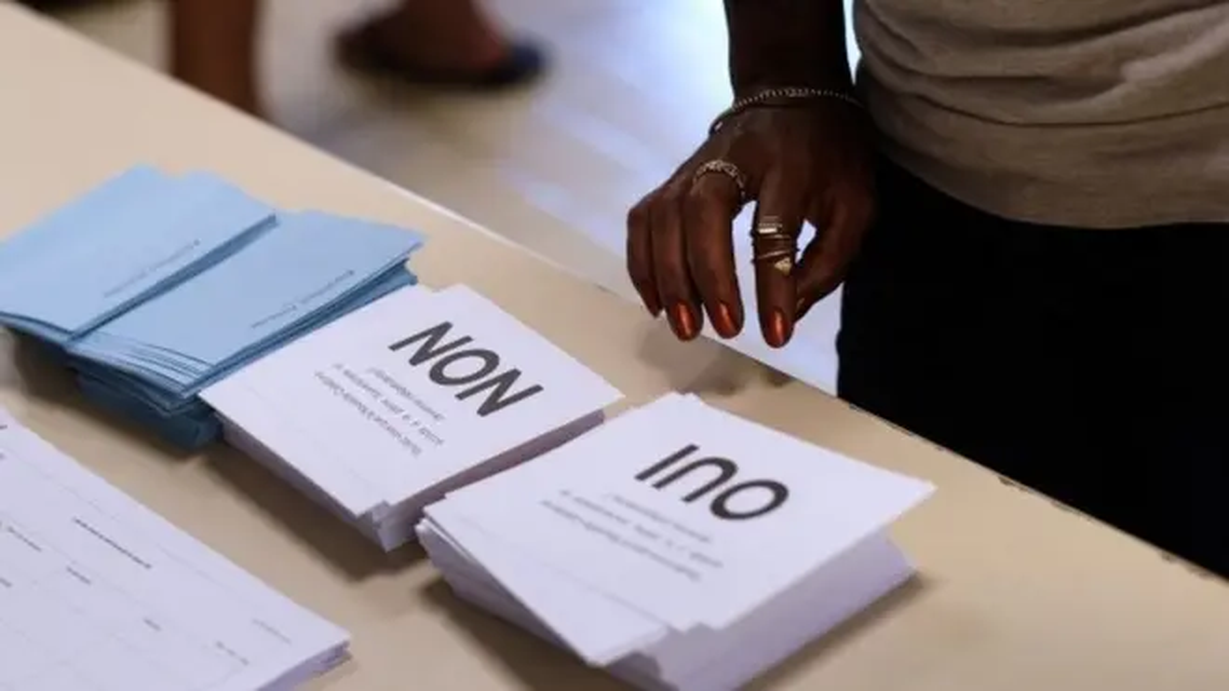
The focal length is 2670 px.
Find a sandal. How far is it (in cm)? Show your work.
Position in the image: (405, 71)
Opposite edges: (337, 53), (540, 75)
Span in pixels = √((540 - 337)² + (75 - 53)²) = 204 px
Actual span ≈ 18.5 cm
Depth = focal length × actual span / span in pixels = 2670 × 18.5 / 204 = 242.1 cm
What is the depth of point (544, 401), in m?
0.997
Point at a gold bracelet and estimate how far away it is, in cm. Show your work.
Position in the image: (779, 95)
Opposite edges: (714, 120), (861, 101)
Span in pixels = √((861 - 714)² + (120 - 101)²) = 148 px
Actual span ≈ 6.2 cm
Depth = focal length × actual span / span in pixels = 2670 × 6.2 / 148 = 111.9 cm
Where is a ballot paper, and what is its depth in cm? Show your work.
Position in the image: (406, 405)
Opposite edges: (228, 431), (611, 386)
Span in pixels = √((611 - 228)² + (431 - 386)²) = 386 px
Actual span ≈ 14.5 cm
Depth = focal length × actual span / span in pixels = 2670 × 14.5 / 386 = 100.3 cm
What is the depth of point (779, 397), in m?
1.028
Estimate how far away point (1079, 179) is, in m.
1.045
